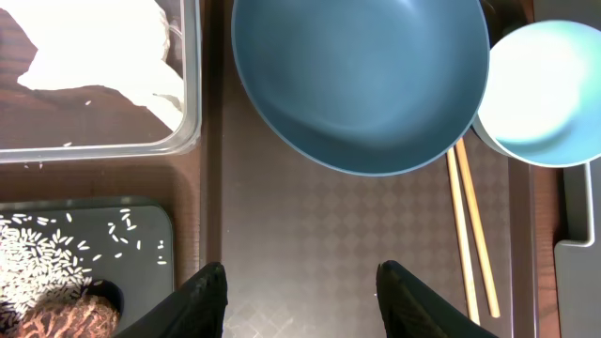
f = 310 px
What depth does the camera see the surface at (539, 190) at? Measure in cm. Round it. Spell it out.

thirty centimetres

Determine whether the wooden chopsticks located at (479, 234) is located at a distance greater than 60 centimetres from the camera. Write 1 for yes and 0 for no.

0

Give me the depth of the surface at (362, 148). Measure in cm. Round it. Spell it out.

twenty-six centimetres

